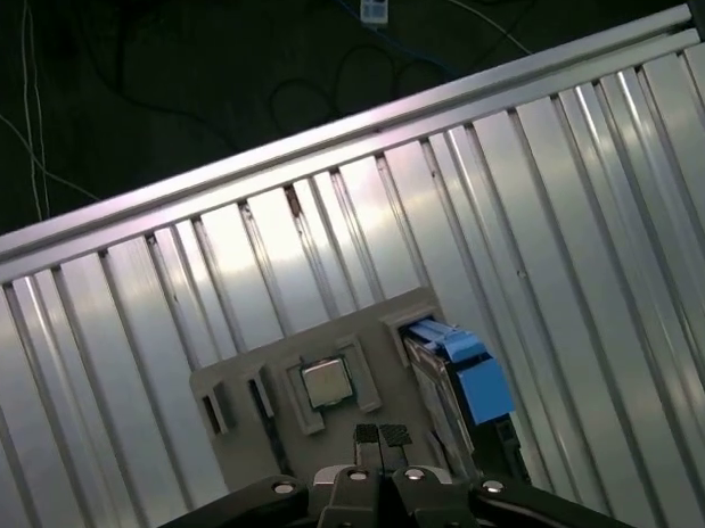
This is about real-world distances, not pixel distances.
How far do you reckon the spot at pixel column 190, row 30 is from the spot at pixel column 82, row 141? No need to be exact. Around 417 mm.
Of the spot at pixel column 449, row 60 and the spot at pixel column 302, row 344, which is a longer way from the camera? The spot at pixel column 449, row 60.
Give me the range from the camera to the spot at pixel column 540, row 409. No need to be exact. Around 371 mm.
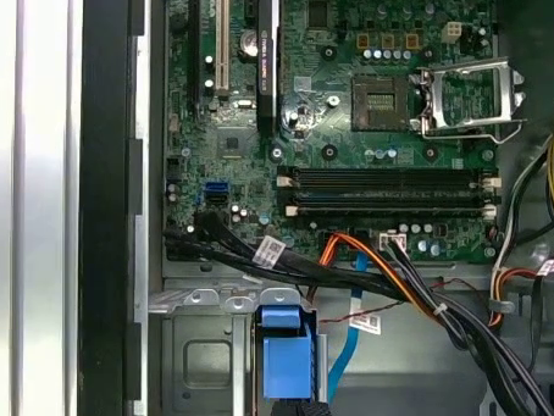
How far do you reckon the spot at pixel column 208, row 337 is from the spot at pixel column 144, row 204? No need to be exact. Around 186 mm.
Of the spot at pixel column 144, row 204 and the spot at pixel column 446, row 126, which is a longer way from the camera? The spot at pixel column 446, row 126.
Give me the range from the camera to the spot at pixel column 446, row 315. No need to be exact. Around 293 mm.
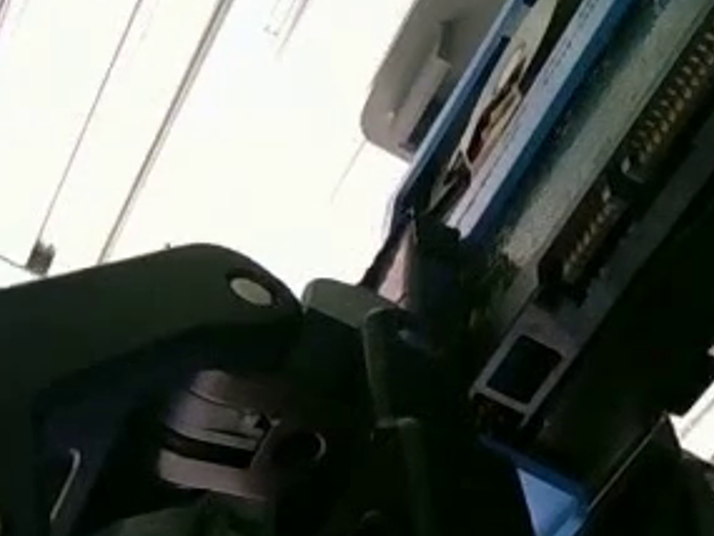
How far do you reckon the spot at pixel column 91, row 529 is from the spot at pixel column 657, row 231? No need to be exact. Around 70 mm.
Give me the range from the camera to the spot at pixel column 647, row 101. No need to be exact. Around 111 mm.
